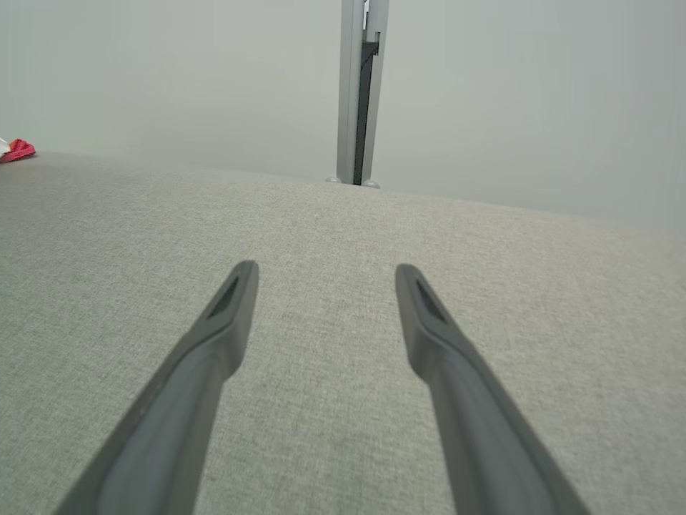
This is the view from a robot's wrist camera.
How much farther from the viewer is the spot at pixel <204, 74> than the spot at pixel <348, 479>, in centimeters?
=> 50.6
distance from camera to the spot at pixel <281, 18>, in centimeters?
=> 58.2
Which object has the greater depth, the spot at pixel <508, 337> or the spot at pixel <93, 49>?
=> spot at pixel <93, 49>
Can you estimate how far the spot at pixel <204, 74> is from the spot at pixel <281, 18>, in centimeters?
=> 18.7
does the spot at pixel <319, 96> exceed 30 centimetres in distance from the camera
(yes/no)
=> yes
